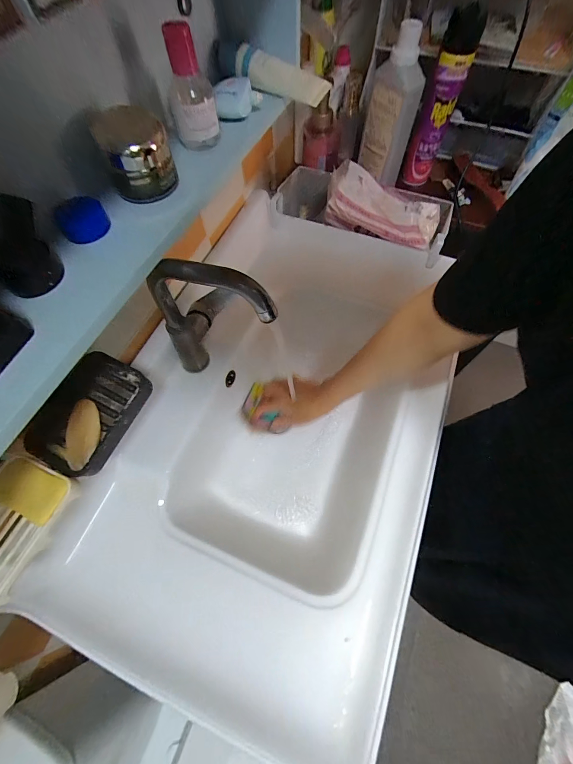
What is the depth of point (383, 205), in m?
0.626
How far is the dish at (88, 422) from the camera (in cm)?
38.9
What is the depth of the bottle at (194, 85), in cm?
33.9
